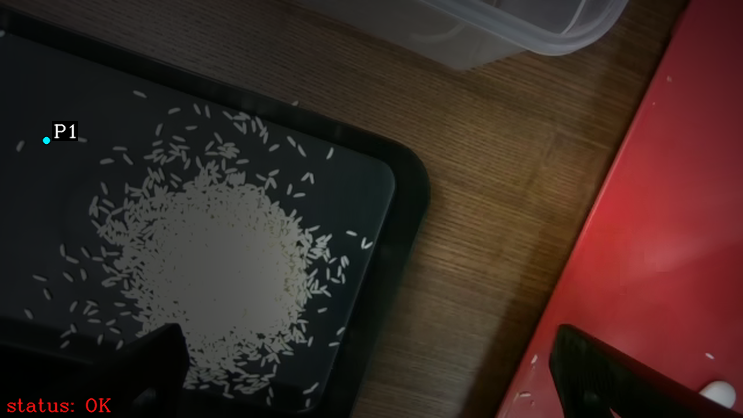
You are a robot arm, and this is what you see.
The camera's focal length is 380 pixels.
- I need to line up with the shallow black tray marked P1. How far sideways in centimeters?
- Maybe 16.7 cm left.
